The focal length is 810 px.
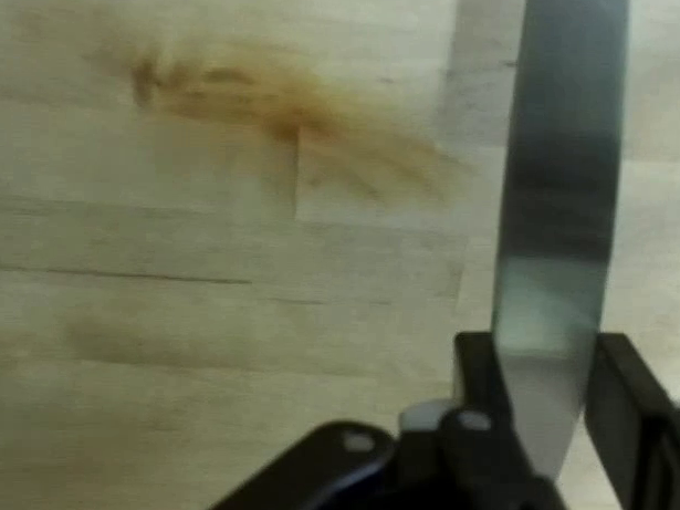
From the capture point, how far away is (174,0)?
0.16 metres

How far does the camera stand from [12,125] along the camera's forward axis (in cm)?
17.9

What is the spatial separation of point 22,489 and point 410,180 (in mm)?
145

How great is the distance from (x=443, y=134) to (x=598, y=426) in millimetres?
71

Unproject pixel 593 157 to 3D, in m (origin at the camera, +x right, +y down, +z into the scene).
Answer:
(0.045, -0.017, 0.141)

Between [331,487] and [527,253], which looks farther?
[527,253]

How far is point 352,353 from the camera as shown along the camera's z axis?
21.2 cm

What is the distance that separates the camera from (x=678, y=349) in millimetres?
212

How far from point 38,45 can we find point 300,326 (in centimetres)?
8.7

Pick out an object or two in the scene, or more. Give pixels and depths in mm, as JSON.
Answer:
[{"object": "knife", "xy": [561, 120], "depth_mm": 140}]

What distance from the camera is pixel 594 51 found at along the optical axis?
13.5cm

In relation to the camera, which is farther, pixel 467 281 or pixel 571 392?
pixel 467 281

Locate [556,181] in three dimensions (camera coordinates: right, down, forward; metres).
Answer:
(0.039, -0.013, 0.144)

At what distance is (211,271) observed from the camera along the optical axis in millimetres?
198

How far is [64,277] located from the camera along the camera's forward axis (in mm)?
199

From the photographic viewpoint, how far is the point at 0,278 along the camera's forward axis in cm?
19.9

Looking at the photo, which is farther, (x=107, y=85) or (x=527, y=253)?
(x=107, y=85)

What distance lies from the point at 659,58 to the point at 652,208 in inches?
1.44
